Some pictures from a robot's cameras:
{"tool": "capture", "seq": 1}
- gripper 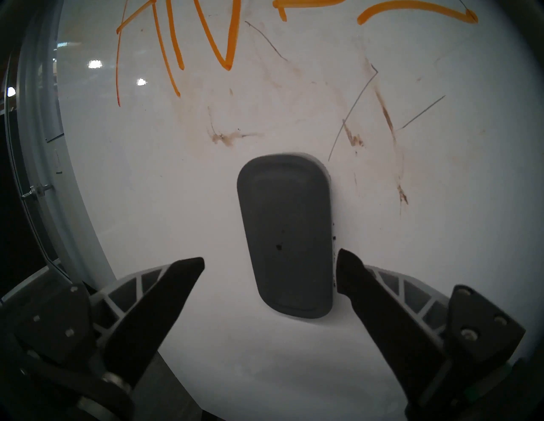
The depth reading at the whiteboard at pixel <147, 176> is 19 cm.
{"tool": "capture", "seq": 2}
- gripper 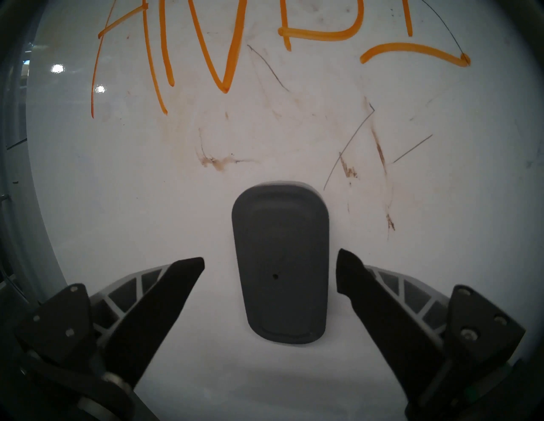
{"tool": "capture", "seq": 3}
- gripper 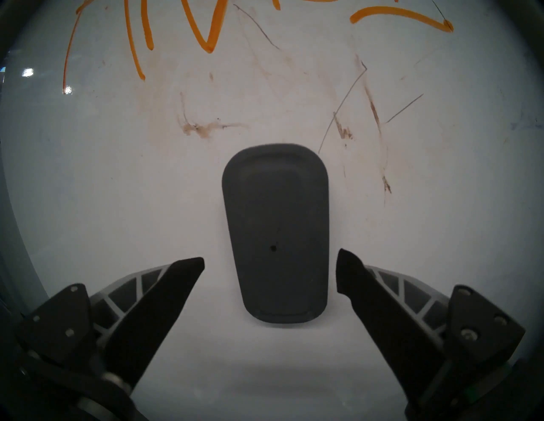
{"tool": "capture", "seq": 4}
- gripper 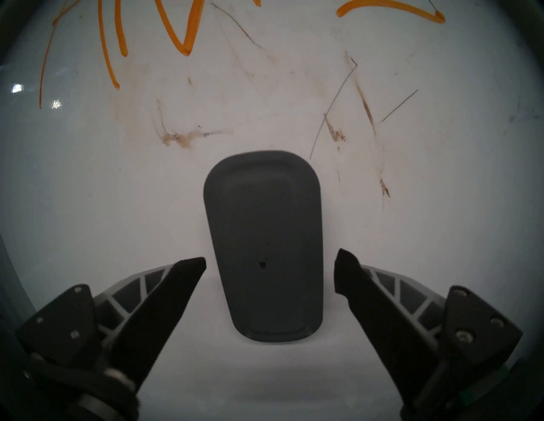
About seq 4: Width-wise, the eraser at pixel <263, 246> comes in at 6 cm.
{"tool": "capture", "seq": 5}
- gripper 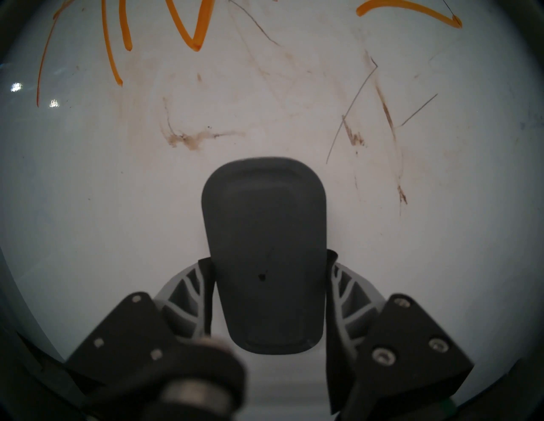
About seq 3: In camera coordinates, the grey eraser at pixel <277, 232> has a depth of 12 cm.
